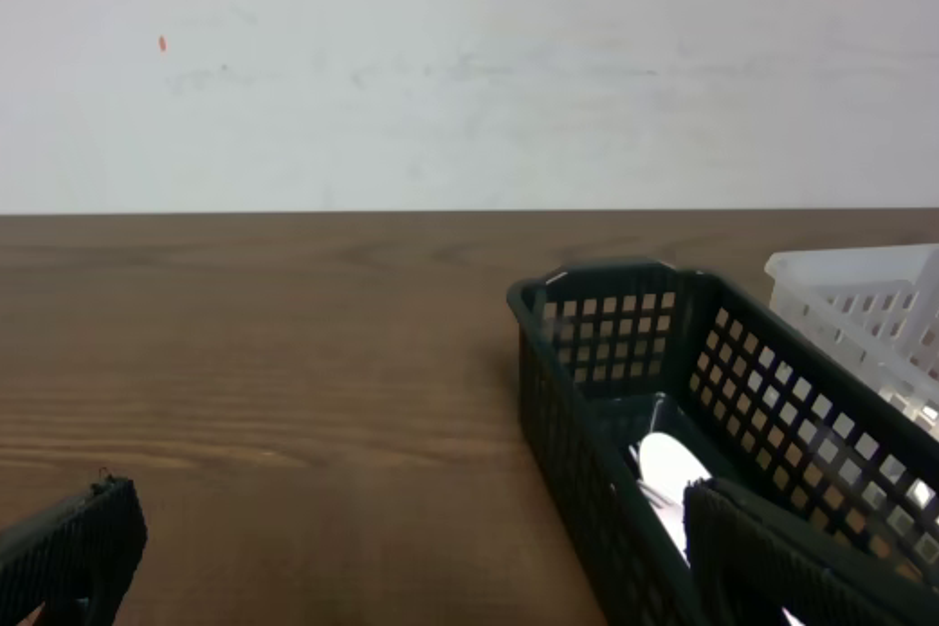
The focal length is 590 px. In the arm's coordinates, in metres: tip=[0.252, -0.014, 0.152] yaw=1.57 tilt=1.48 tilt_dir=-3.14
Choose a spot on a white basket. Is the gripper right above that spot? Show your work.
White basket: pixel (880, 302)
Where the gripper would land: below the picture
Gap right in the picture ≈ 0.291 m
Gap up in the picture ≈ 0.241 m
Picture right, in the arm's axes = (cos(yaw), sin(yaw)) = (cos(1.57), sin(1.57)) = (0.001, 1.000)
Picture up, in the arm's axes = (-sin(yaw), cos(yaw)) = (-1.000, 0.001)
Move = gap right · picture right + gap up · picture up = 0.291 · (0.001, 1.000) + 0.241 · (-1.000, 0.001) = (-0.241, 0.291) m
Target = tip + move = (0.252, -0.014) + (-0.241, 0.291) = (0.011, 0.277) m
Length of the move = √((-0.241)² + 0.291²) = 0.378 m
Lined up (within 0.02 m)? 0.378 ≥ 0.02, so no
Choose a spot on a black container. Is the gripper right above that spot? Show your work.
Black container: pixel (656, 352)
Where the gripper would land: below the picture
Gap right in the picture ≈ 0.153 m
Gap up in the picture ≈ 0.223 m
Picture right, in the arm's axes = (cos(yaw), sin(yaw)) = (cos(1.57), sin(1.57)) = (0.001, 1.000)
Picture up, in the arm's axes = (-sin(yaw), cos(yaw)) = (-1.000, 0.001)
Move = gap right · picture right + gap up · picture up = 0.153 · (0.001, 1.000) + 0.223 · (-1.000, 0.001) = (-0.223, 0.153) m
Target = tip + move = (0.252, -0.014) + (-0.223, 0.153) = (0.029, 0.139) m
Length of the move = √((-0.223)² + 0.153²) = 0.270 m
Lined up (within 0.02 m)? 0.270 ≥ 0.02, so no
